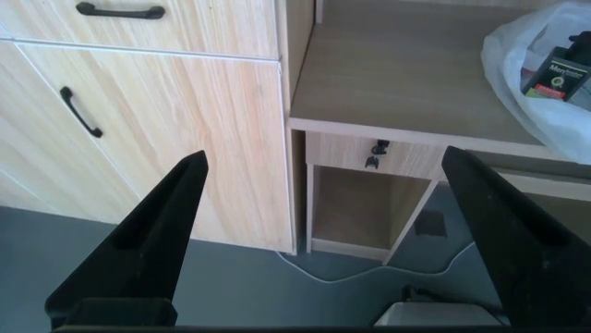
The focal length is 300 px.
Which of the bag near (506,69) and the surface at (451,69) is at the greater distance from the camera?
The surface at (451,69)

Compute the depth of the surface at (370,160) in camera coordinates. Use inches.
23.1 inches

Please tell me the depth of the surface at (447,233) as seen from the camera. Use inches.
46.1 inches

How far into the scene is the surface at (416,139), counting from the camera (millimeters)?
529 millimeters

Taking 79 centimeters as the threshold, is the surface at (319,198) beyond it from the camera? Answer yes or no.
Yes

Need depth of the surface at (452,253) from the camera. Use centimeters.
113.7 centimeters

